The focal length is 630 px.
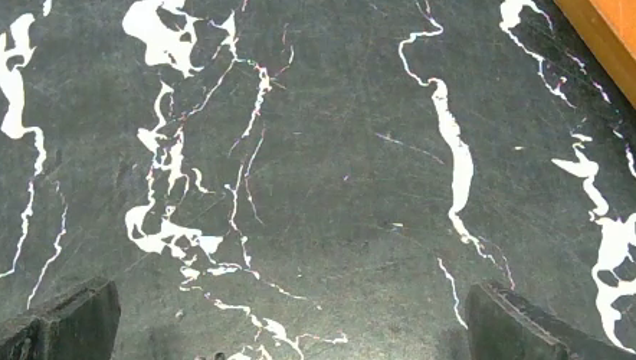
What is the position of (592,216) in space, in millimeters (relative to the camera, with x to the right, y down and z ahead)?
(82, 11, 186)

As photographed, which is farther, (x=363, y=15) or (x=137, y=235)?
(x=363, y=15)

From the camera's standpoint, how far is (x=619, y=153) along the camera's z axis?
19.5 cm

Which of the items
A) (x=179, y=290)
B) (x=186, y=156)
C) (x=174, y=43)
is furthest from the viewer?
(x=174, y=43)

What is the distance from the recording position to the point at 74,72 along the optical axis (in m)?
0.218

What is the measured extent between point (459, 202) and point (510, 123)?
33 millimetres

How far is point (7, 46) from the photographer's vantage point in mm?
225

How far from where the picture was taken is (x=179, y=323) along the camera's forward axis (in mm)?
176

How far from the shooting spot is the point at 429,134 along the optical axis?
0.201 meters

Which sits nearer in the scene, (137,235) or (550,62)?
(137,235)

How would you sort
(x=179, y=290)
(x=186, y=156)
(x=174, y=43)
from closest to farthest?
(x=179, y=290)
(x=186, y=156)
(x=174, y=43)

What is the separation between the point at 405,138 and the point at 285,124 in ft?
0.128

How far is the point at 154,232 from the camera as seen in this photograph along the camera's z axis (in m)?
0.190

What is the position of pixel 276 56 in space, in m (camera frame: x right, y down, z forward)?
(-0.014, -0.042, 0.217)

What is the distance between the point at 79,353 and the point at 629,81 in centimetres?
17.5

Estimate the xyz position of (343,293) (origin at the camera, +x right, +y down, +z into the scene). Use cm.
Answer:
(0.7, 3.3, 17.8)

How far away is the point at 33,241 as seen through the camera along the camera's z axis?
0.623ft

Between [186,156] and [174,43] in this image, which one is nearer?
[186,156]

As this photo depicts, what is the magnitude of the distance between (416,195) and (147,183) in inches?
3.32

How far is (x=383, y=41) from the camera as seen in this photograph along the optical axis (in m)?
0.219

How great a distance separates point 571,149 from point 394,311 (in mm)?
78

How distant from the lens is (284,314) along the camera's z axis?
176 mm

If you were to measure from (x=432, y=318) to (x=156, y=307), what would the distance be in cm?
7.9
